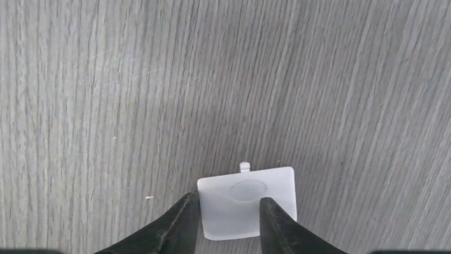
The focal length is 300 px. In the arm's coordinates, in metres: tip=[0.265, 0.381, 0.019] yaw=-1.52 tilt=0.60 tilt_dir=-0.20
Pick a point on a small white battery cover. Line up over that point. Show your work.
Small white battery cover: pixel (248, 194)
Spot straight below the gripper: (227, 201)
Offset right in the picture ≈ 0.010 m
Offset up in the picture ≈ 0.003 m
Picture right, in the arm's axes = (cos(yaw), sin(yaw)) = (cos(-1.52), sin(-1.52)) = (0.051, -0.999)
Picture up, in the arm's axes = (-sin(yaw), cos(yaw)) = (0.999, 0.051)
Move = offset right × picture right + offset up × picture up = 0.010 × (0.051, -0.999) + 0.003 × (0.999, 0.051) = (0.004, -0.010) m
Goal = tip + move = (0.265, 0.381) + (0.004, -0.010) = (0.269, 0.371) m
Distance to move = √(0.004² + (-0.010)²) = 0.011 m
Lined up before the move (within 0.02 m)? 0.011 < 0.02, so yes
